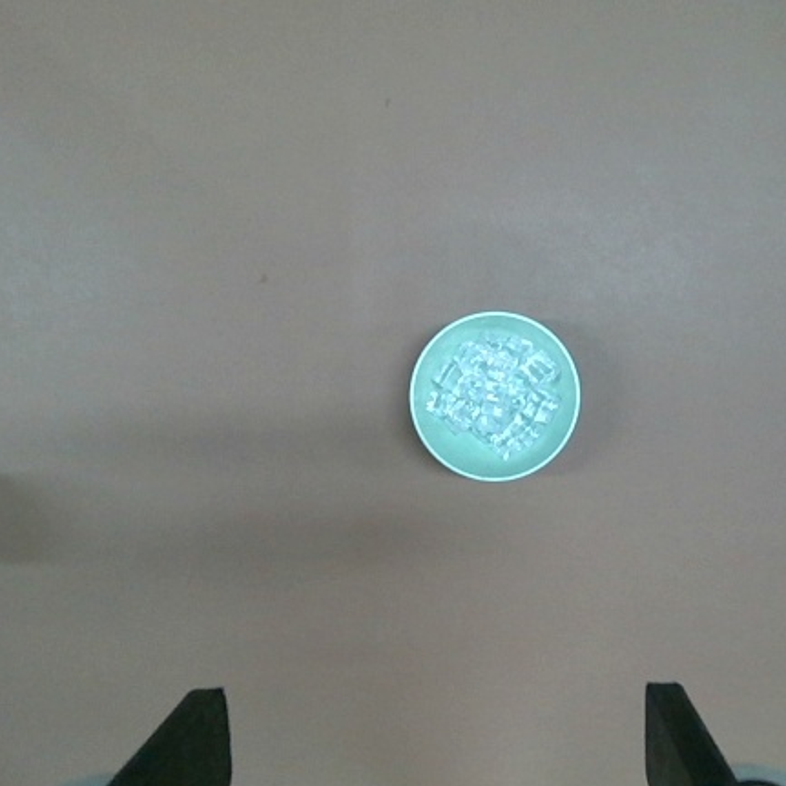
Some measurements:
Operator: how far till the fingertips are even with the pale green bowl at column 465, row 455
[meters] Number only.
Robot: 0.423
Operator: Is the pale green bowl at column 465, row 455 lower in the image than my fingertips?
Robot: no
